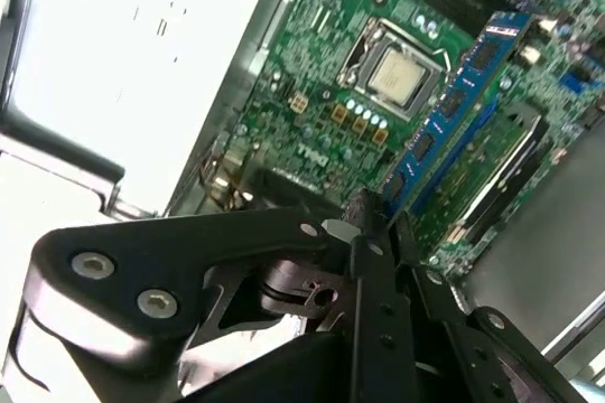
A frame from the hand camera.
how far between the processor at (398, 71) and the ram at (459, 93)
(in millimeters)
188
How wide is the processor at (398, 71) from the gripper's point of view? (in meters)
0.036
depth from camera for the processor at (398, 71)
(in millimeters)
323
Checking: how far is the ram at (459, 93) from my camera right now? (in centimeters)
15.2
